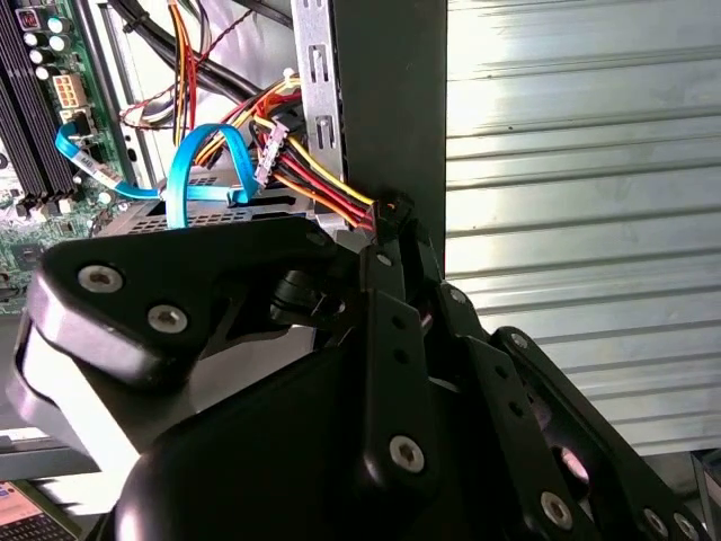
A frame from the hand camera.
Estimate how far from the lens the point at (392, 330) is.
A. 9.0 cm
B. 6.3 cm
A

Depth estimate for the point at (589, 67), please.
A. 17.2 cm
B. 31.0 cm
B

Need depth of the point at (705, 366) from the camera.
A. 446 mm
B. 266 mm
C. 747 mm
A

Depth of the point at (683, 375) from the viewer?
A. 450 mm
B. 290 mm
A

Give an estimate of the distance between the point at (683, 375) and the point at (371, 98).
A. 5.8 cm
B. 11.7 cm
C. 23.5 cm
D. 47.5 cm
D

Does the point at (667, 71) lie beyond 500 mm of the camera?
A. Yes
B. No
B

